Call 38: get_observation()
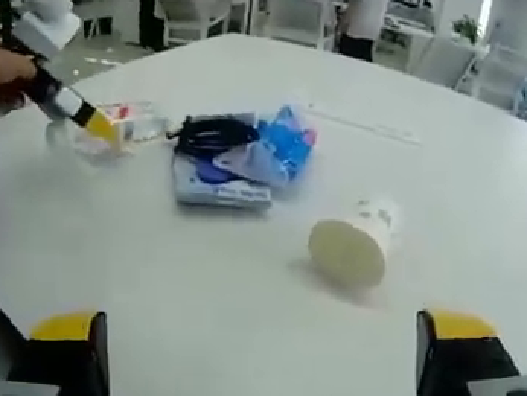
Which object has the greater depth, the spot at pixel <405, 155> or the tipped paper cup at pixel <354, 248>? The more distant is the spot at pixel <405, 155>.
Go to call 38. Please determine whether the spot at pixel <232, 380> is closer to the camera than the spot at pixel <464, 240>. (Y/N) Y
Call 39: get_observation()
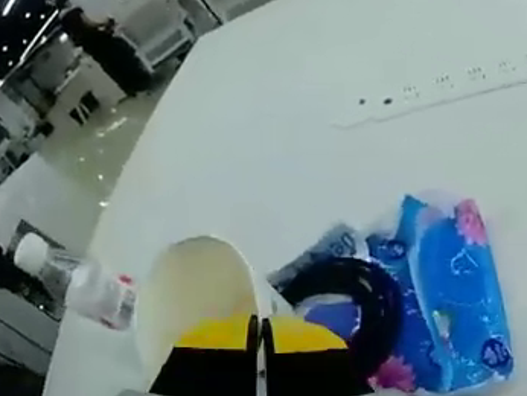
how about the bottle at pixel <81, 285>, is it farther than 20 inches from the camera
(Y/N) N
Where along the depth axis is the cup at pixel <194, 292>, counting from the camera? I'd say 5.8 inches.
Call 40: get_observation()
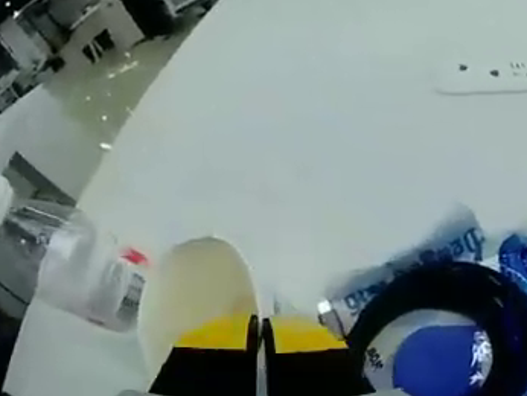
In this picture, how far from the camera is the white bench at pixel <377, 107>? It's about 10.8 inches away.
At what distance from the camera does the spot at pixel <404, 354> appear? That's 5.9 inches.
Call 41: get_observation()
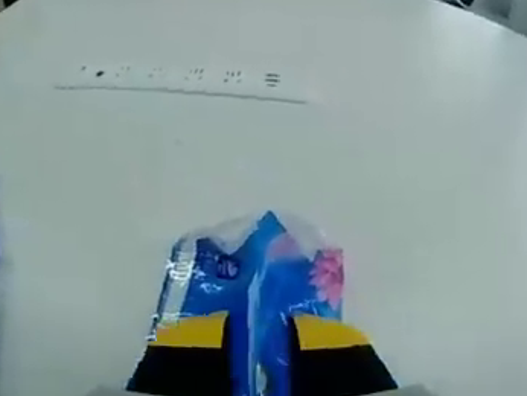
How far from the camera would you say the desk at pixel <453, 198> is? Around 9.7 inches.
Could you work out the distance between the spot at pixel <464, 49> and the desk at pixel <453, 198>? Approximately 15.7 inches.
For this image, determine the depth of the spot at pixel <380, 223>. I'd estimate 8.9 inches.
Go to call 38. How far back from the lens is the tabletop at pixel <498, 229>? Estimated at 14.6 inches.
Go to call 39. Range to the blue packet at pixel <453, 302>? 6.5 inches or so.
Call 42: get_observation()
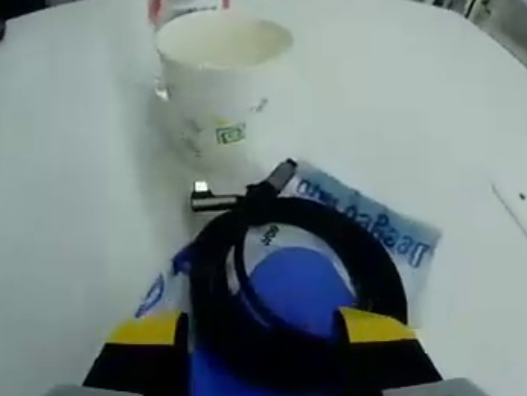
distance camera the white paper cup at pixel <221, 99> I'd say 6.0 inches.
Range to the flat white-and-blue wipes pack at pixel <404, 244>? The camera is 6.9 inches from the flat white-and-blue wipes pack at pixel <404, 244>.
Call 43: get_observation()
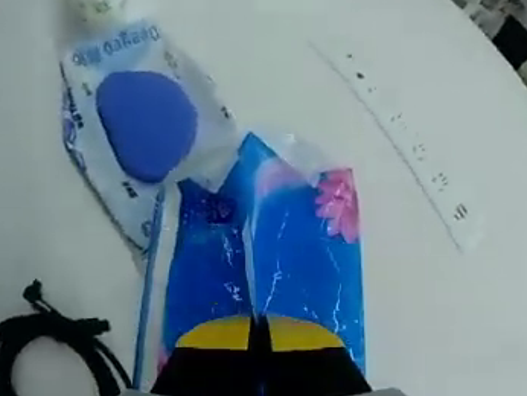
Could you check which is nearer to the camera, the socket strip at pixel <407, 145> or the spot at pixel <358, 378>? It's the spot at pixel <358, 378>.
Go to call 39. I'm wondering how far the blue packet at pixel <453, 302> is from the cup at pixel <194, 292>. That's roughly 5.9 inches.
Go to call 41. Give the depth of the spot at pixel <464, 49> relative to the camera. 18.1 inches or so.
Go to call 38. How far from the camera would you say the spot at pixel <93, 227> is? About 12.0 inches.
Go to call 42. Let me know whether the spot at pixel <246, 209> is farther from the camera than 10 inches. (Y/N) N
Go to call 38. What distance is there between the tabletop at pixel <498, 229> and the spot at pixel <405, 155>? Estimated: 8.0 inches.
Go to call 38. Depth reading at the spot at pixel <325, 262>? 11.5 inches or so.
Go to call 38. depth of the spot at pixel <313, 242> That's 11.6 inches.
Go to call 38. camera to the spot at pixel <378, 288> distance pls I'd say 11.3 inches.
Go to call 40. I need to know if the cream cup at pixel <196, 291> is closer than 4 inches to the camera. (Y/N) N
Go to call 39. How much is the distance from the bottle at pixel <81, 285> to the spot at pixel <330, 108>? roughly 13.4 inches
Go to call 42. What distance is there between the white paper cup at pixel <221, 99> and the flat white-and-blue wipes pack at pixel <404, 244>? About 5.1 inches apart.
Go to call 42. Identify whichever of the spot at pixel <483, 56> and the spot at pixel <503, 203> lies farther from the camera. The spot at pixel <483, 56>.
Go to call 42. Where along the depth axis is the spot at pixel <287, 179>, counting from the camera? The camera is 7.2 inches from the spot at pixel <287, 179>.
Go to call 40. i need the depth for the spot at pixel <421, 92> Approximately 10.3 inches.
